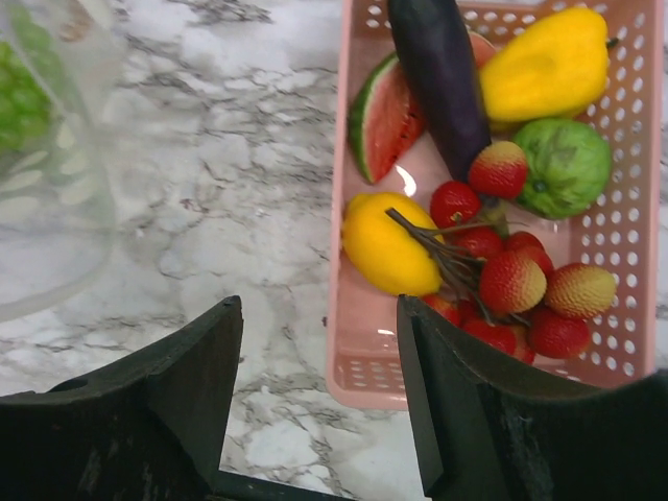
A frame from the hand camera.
[request] If the wrist camera were aimed at the yellow pepper at (550,72), which way should it pan to aim at the dark eggplant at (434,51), right or left?
[reply] Left.
[request] Viewed from the camera, which direction does the yellow pepper at (550,72) move if it trades places with the yellow lemon-like fruit at (381,249): left or right?
[reply] Left.
[request] Suppose the gripper grabbed at its current spot and missed the dark eggplant; from the camera's view, was the dark eggplant to the right or left of the miss?
[reply] Right.
[request] Would the NumPy slice img[:, img.shape[1] // 2:] include the part of the basket at (613,237)?
[reply] Yes.
